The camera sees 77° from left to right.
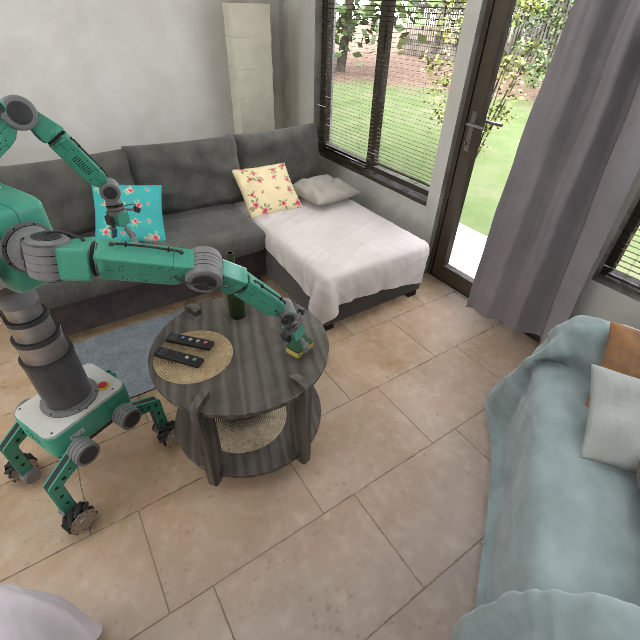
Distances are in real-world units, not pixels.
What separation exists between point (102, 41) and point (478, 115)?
8.774 feet

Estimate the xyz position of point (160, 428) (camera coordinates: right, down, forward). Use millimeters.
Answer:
(-703, 478, 1762)

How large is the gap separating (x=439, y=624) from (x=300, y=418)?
0.806m

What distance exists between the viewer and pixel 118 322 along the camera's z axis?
8.150 feet

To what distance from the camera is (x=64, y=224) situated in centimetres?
239.1

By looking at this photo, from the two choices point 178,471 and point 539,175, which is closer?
point 178,471

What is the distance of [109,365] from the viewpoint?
7.170 ft

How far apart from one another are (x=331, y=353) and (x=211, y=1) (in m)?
2.927

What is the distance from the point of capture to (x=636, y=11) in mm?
1472

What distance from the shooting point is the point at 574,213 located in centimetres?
197.2

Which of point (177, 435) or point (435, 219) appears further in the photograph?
point (435, 219)

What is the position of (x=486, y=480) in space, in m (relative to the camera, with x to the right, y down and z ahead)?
(0.715, 0.689, 1.719)

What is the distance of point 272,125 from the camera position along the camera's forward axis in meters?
3.493

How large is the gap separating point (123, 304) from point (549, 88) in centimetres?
247.8

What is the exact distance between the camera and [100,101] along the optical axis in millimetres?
3057

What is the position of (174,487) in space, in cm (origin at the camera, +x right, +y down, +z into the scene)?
(-60.3, 69.4, 165.8)

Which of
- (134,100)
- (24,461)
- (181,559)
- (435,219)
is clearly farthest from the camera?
(134,100)

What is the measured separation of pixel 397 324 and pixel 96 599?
195.1 cm

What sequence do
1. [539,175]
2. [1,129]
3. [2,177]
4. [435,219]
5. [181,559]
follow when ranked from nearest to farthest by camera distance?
1. [1,129]
2. [181,559]
3. [539,175]
4. [2,177]
5. [435,219]

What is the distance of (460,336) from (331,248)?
0.961 metres

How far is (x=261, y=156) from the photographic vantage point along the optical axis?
2.930 metres

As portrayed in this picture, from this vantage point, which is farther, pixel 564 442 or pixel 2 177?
pixel 2 177

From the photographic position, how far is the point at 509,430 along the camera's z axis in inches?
70.35
